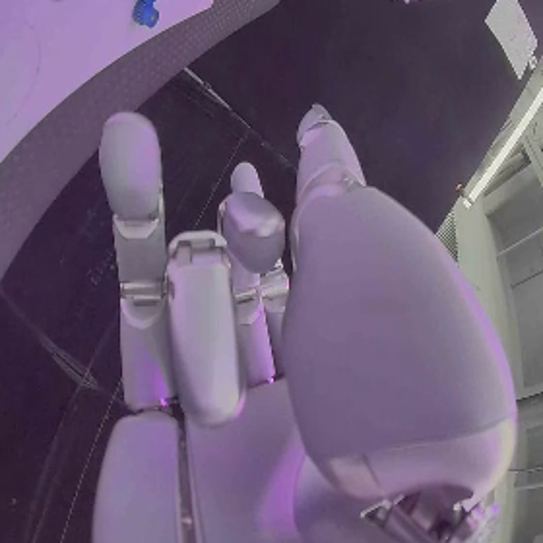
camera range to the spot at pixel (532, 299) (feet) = 6.1
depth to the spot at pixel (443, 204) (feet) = 3.5
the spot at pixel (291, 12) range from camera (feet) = 2.5
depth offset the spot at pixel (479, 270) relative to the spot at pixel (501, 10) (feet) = 4.4
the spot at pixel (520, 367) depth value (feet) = 5.9
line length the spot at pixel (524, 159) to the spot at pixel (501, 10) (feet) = 7.6
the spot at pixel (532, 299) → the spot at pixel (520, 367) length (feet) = 2.0
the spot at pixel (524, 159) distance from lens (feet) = 6.3
